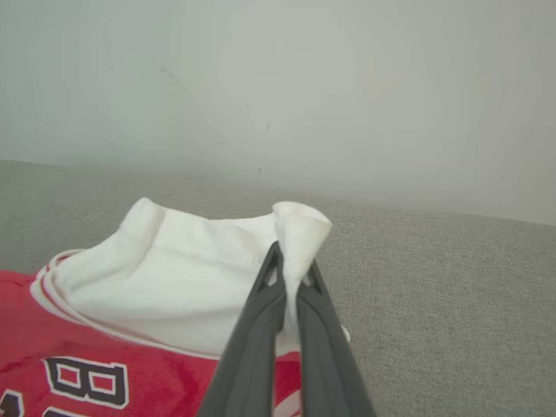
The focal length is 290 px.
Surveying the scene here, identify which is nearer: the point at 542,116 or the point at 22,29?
the point at 542,116

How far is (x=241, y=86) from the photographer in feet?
1.484

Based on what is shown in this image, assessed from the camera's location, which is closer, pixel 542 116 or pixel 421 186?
pixel 542 116

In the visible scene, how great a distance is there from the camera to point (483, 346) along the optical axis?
197mm

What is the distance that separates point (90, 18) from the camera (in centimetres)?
44.4

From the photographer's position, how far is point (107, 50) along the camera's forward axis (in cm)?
47.6

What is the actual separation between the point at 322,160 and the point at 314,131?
5.9cm

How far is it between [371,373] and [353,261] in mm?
95

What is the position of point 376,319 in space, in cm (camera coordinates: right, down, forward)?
(7.6, 8.6, 21.5)

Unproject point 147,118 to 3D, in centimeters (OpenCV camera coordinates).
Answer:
(-25.3, -17.4, 55.5)

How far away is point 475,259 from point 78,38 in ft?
2.173

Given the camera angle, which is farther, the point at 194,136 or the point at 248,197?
the point at 194,136

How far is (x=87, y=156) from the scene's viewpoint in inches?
27.37

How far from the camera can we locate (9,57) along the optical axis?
1.814ft

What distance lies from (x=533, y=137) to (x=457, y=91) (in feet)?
0.439

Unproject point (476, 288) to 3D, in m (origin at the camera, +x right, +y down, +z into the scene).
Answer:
(0.171, 0.069, 0.234)

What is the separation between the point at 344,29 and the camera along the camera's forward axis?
0.357m

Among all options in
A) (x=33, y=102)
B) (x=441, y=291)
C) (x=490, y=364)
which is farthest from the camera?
(x=33, y=102)

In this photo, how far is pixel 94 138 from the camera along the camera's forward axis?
2.101 feet

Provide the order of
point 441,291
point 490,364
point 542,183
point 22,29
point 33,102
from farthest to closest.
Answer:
point 33,102
point 22,29
point 542,183
point 441,291
point 490,364

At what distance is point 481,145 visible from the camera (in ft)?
1.325

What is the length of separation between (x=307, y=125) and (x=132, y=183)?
0.277 metres
